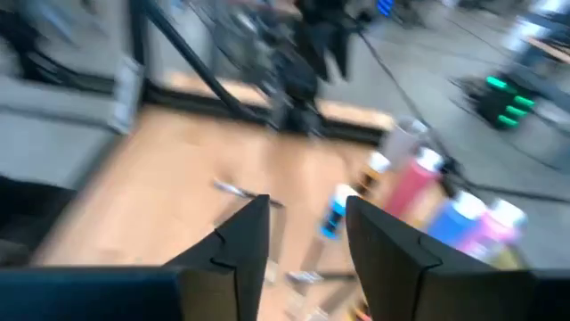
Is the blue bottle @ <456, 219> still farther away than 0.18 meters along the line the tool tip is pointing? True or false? True
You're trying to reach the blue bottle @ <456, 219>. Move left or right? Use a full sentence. With respect to the fingers, the blue bottle @ <456, 219> is located on the right.
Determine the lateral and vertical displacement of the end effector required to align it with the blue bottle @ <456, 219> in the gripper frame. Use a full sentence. To line the gripper up with the blue bottle @ <456, 219> in its own frame, it should move 0.234 meters right and 0.169 meters down.
